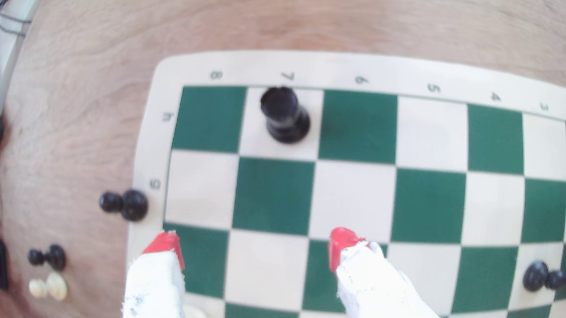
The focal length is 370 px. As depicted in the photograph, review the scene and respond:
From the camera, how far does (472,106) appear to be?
171 millimetres

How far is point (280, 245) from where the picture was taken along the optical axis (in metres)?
0.17

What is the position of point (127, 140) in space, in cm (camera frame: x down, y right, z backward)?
(-1.5, -9.8, -18.9)

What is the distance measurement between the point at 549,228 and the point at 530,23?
13.5 centimetres

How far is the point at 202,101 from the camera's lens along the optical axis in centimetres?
18.7

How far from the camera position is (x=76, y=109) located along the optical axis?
198mm

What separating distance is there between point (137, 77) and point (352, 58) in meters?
0.13

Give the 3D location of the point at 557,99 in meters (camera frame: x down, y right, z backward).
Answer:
(-0.042, 0.163, -0.165)

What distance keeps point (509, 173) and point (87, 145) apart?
0.25 meters

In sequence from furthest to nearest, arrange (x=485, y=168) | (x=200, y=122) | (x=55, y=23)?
(x=55, y=23) → (x=200, y=122) → (x=485, y=168)

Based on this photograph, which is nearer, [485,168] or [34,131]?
[485,168]

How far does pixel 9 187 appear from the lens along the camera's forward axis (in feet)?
0.65

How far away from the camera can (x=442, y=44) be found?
0.18 m

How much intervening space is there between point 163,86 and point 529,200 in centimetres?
21.6

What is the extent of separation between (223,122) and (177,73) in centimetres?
4.3

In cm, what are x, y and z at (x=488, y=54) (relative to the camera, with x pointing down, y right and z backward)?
(-6.6, 11.2, -17.5)

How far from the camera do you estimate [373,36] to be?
18.4 centimetres

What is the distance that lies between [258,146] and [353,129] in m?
0.05

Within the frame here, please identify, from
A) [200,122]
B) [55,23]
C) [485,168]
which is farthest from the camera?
[55,23]

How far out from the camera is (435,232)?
0.535 feet

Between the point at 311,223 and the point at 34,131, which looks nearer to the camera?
the point at 311,223

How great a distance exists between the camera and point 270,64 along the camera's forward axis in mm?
186

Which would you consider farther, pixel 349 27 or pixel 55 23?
pixel 55 23
